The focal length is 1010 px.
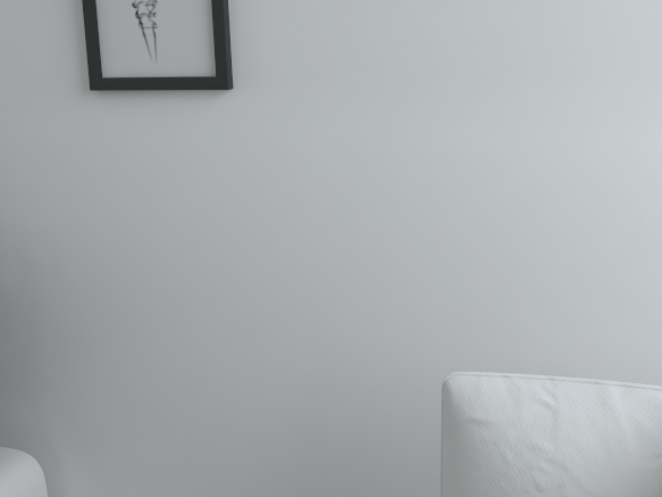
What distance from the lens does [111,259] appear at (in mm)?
1531

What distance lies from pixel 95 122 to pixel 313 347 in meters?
0.47

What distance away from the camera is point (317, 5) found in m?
1.31

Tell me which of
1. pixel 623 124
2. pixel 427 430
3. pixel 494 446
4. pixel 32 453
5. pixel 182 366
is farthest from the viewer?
pixel 32 453

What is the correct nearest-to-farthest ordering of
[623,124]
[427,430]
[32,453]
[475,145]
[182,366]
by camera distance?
[623,124] < [475,145] < [427,430] < [182,366] < [32,453]

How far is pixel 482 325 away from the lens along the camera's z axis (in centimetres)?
131

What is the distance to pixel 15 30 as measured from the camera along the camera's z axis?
1510 mm

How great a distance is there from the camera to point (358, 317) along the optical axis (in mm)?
1383

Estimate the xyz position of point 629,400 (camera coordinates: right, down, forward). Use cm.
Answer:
(30, 15, 104)

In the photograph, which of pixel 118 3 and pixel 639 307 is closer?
pixel 639 307

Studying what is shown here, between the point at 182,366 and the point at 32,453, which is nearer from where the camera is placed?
the point at 182,366

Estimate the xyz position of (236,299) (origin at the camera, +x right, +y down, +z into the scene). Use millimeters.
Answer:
(-137, 74, 1456)

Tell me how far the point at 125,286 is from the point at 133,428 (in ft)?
0.77

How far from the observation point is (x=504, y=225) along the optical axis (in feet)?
4.17

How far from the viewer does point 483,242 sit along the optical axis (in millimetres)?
1288

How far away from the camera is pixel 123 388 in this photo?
1.58m

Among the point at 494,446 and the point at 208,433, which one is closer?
the point at 494,446

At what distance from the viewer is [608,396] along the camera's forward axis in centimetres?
105

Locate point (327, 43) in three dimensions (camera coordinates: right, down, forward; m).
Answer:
(0.00, -0.27, 1.31)

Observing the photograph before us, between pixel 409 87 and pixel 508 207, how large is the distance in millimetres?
196

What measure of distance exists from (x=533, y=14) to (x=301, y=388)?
606 mm

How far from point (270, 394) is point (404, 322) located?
245mm

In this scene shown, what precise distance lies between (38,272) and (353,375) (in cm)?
55
